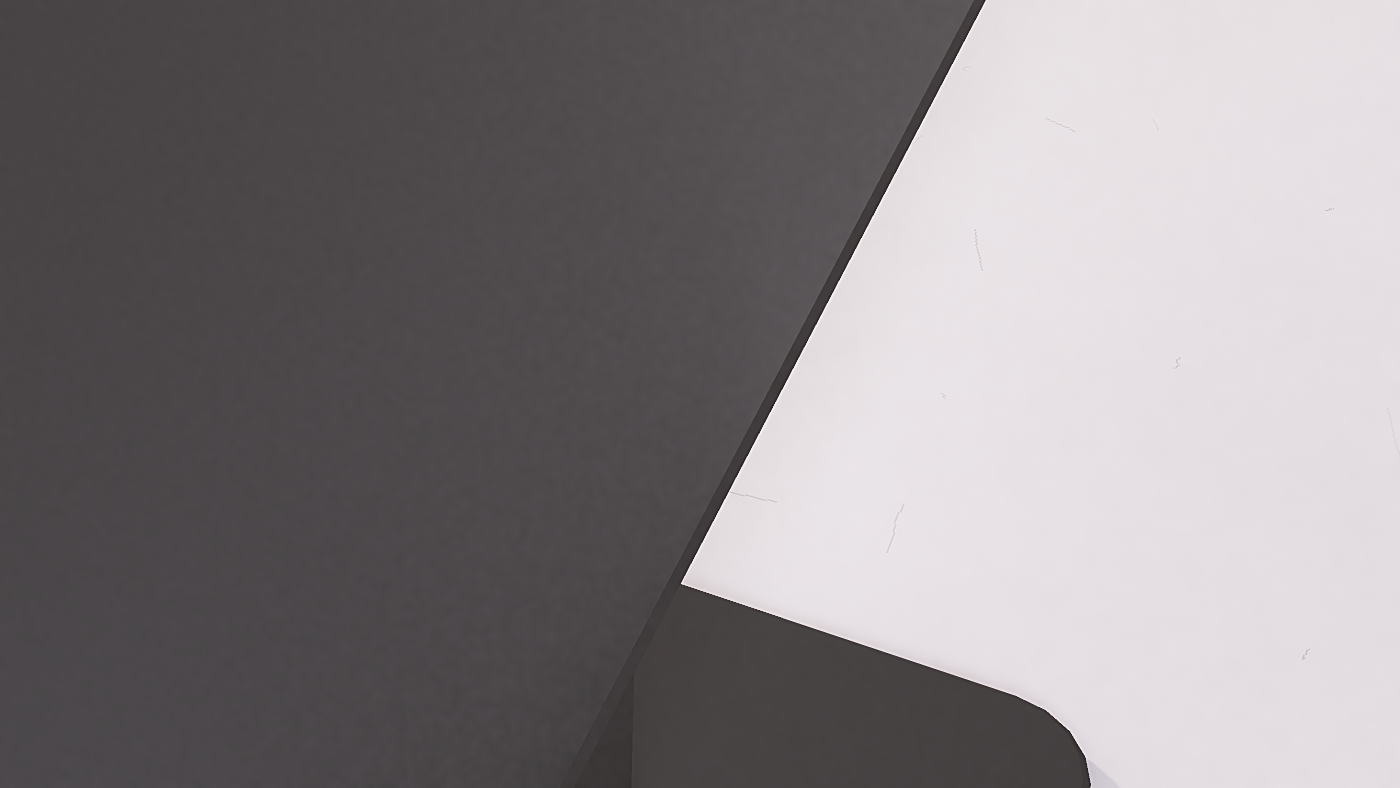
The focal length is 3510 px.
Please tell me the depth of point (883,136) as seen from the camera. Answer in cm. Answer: 76.4
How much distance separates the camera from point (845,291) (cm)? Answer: 92.8
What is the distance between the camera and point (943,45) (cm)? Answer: 79.6
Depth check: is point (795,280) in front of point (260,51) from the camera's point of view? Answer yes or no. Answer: No
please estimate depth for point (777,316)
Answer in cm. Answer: 71.8
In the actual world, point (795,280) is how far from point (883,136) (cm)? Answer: 5.5
